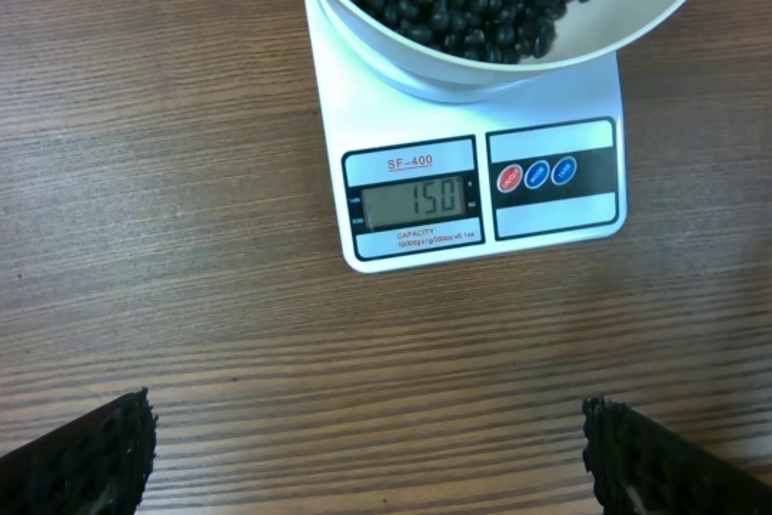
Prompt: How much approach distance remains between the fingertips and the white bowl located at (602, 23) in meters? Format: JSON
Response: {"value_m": 0.141}

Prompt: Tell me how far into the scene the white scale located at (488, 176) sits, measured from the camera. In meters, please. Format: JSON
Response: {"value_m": 0.237}

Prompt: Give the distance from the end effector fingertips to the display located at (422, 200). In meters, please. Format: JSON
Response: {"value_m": 0.156}

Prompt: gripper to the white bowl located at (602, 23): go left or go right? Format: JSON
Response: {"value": "right"}

